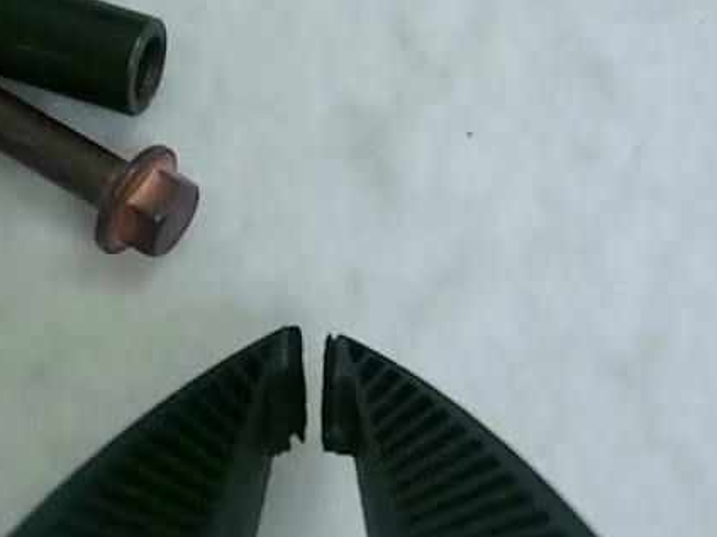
Input: 30 cm — is the sleeve seen at 56,38 closer than that to the camera? Write 1 for yes and 0 for no.
Output: 1
Input: How far is the bolt seen at 22,131 away from the sleeve seen at 56,38? Tell me briefly.
Output: Just about 1.7 cm.
Input: Given 20 cm, is the bolt seen at 22,131 nearer the camera than that? Write 1 for yes and 0 for no.
Output: 1
Input: What's the distance to the point at 51,70 from the camera position? Tell me briefly.
Output: 12.7 cm, roughly.
Input: Give the depth of the point at 36,190 relative to the camera. Answer in a sentence.
Output: That's 13.7 cm.
Input: The point at 175,151 is how far from the camera? Tell me briefly.
Output: About 13.8 cm from the camera.
